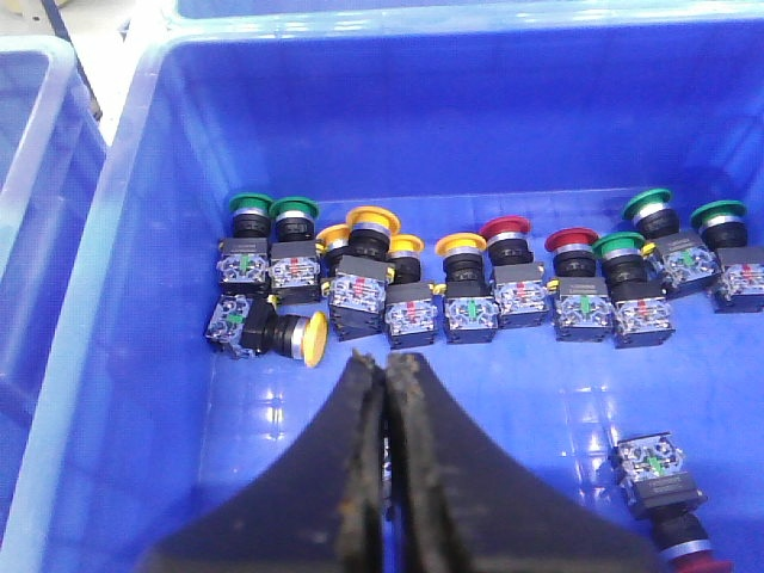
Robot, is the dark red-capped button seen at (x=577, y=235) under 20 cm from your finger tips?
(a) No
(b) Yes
a
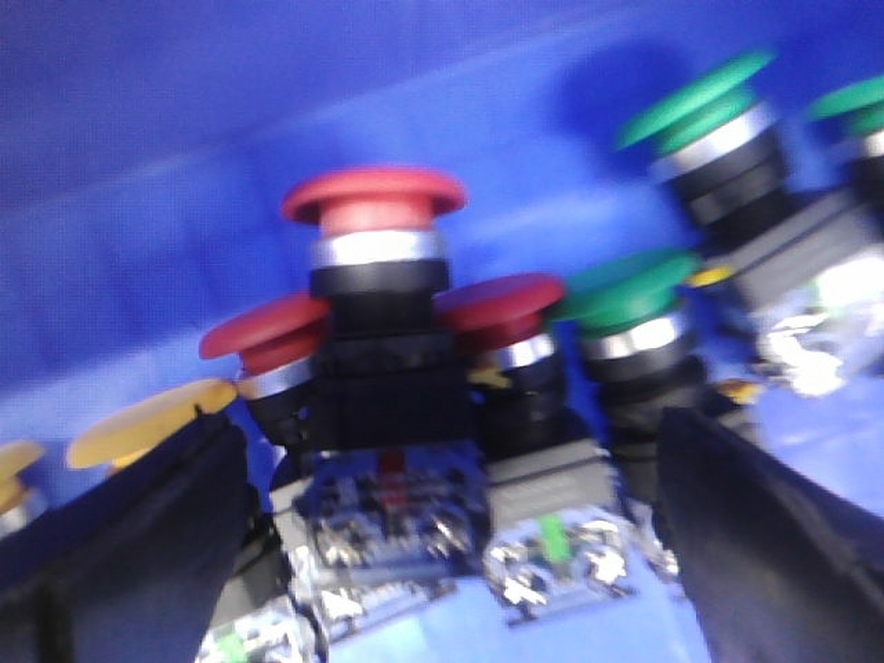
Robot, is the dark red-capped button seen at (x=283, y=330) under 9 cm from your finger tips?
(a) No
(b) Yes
b
